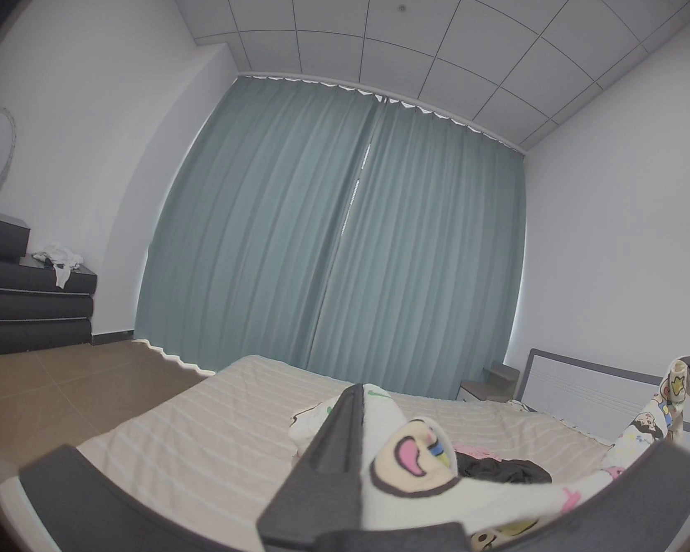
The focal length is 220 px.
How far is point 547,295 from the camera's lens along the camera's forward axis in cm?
122.8

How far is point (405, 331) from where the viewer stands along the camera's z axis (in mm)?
1538

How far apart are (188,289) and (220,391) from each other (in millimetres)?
1171

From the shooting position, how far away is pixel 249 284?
156.9 centimetres

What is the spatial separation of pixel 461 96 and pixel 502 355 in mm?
2392

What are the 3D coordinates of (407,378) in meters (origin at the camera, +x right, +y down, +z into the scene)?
(0.465, 0.788, 1.506)

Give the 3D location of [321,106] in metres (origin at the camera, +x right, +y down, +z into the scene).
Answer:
(-0.252, -1.594, 1.706)

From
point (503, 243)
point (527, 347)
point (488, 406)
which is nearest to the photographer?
point (488, 406)

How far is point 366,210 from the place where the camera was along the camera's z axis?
1.612 metres

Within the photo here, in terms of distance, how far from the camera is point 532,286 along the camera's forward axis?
4.625 feet

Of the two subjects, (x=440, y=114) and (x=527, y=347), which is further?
(x=440, y=114)

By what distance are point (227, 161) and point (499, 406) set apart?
2819 millimetres

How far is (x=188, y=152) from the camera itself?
5.402ft

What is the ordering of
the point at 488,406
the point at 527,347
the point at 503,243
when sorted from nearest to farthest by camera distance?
the point at 488,406
the point at 527,347
the point at 503,243

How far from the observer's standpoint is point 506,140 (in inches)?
65.70

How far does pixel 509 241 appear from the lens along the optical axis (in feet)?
5.293

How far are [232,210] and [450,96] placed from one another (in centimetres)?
219.8

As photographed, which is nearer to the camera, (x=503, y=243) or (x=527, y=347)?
(x=527, y=347)

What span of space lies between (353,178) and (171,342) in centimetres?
207.7

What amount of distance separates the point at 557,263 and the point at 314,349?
1.970 metres

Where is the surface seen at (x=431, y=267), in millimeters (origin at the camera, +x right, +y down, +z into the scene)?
(663, -62, 1578)

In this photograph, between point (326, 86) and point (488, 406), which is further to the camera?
point (326, 86)

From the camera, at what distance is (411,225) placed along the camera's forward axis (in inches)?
63.16
